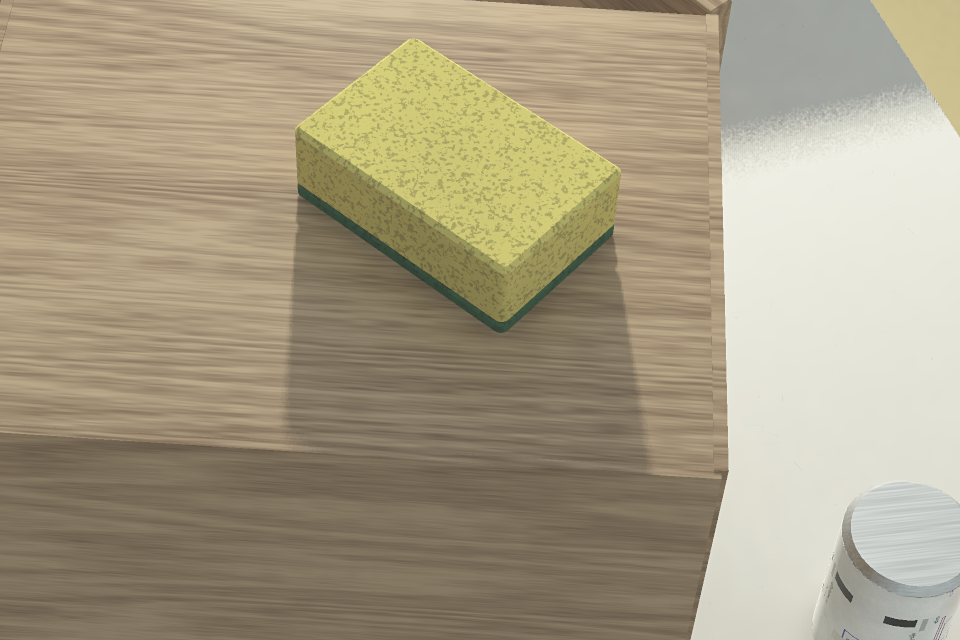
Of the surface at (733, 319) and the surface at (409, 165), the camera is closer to the surface at (409, 165).
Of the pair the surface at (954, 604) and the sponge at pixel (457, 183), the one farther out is the surface at (954, 604).
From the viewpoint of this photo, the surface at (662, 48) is 932 millimetres away.
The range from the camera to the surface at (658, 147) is 895 millimetres.
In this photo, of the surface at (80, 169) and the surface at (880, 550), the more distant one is the surface at (880, 550).
